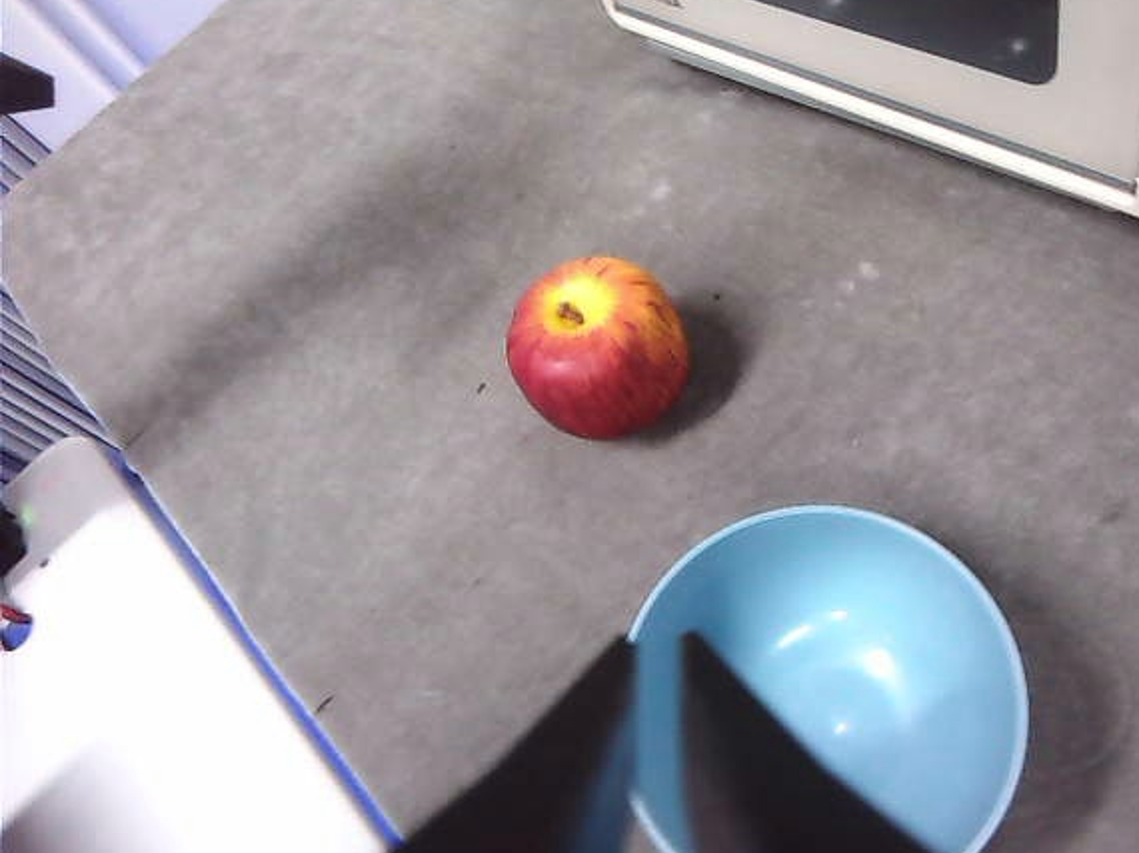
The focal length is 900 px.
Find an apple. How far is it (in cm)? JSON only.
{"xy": [600, 346], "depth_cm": 35.1}
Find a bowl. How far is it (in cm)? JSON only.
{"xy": [860, 670], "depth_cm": 31.7}
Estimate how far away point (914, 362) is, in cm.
37.0
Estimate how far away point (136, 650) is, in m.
0.448
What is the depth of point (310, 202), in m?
0.560
